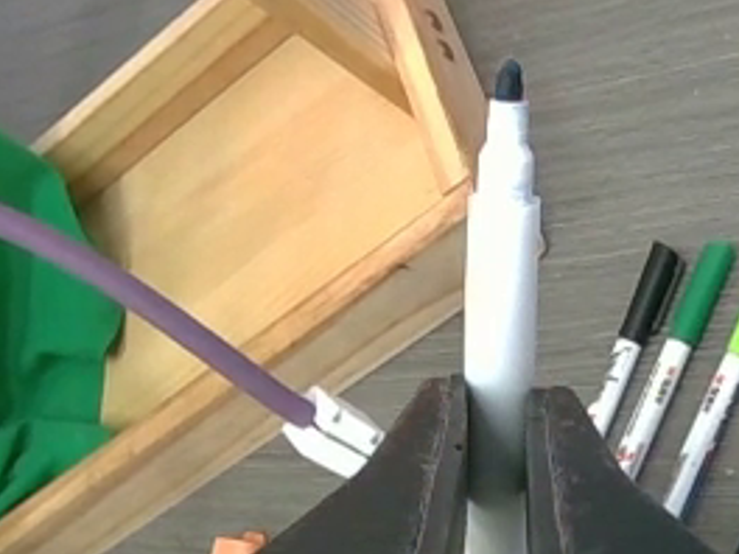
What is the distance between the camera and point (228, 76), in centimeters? 64 centimeters
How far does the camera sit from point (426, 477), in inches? 4 inches
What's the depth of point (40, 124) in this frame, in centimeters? 79 centimeters
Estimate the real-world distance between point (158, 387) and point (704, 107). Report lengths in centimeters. 32 centimeters
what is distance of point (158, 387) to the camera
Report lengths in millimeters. 598 millimeters
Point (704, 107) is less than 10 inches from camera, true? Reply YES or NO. NO
